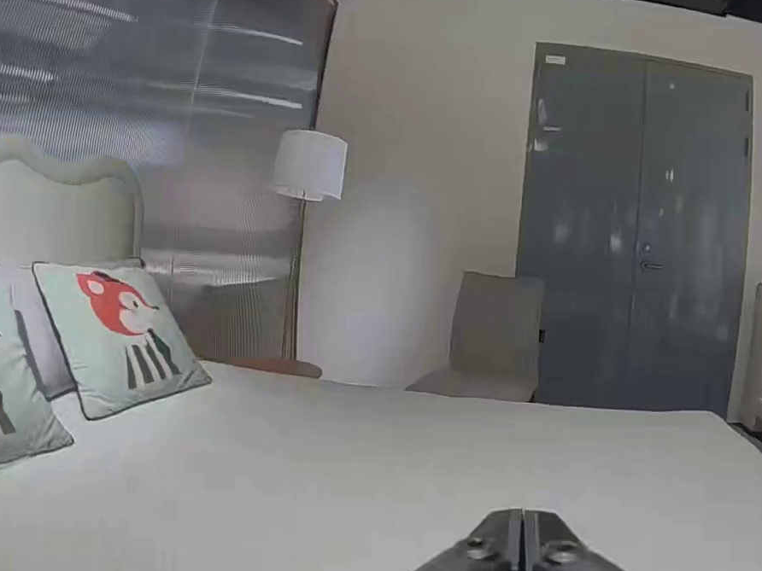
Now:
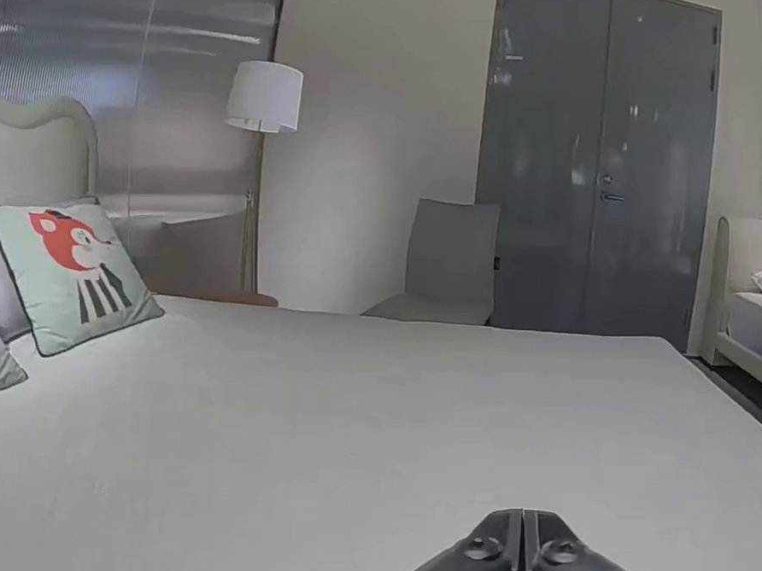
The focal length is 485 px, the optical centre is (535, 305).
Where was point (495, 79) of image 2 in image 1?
[533, 149]
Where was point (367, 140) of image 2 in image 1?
[409, 209]
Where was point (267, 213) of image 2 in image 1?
[309, 281]
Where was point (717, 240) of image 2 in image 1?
[755, 306]
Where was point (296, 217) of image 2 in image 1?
[337, 284]
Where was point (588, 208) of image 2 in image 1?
[627, 276]
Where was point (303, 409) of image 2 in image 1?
[367, 492]
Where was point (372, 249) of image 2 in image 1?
[412, 318]
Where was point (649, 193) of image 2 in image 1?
[687, 261]
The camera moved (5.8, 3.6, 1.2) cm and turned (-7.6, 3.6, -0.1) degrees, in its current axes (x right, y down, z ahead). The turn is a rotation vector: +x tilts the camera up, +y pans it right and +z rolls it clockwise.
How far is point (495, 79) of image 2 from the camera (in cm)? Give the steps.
In image 1: (533, 149)
Lens distortion: too large to triangulate
Estimated depth: about 268.2 cm
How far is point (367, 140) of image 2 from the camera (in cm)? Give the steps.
In image 1: (409, 209)
Lens distortion: too large to triangulate
Estimated depth: about 266.1 cm
